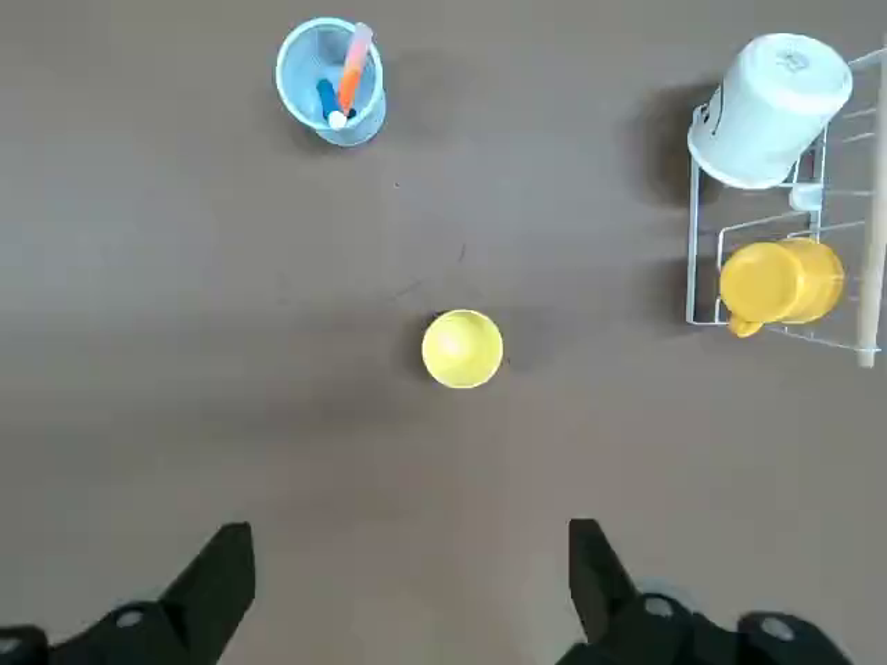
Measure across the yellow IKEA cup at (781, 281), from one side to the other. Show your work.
Real size ≈ 7.0 cm
Edges: (773, 243), (791, 323)
Size in pixels = √((791 - 773)² + (323 - 243)²) = 82 px
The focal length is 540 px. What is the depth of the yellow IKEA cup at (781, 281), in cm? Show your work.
Distance from the camera = focal length · real size / size in pixels = 540 · 7.0 / 82 = 46.1 cm
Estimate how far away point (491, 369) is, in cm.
52.3
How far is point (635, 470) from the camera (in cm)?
61.7
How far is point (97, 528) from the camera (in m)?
0.627
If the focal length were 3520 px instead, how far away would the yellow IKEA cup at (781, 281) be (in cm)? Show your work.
Distance from the camera = focal length · real size / size in pixels = 3520 · 7.0 / 82 = 300.5 cm
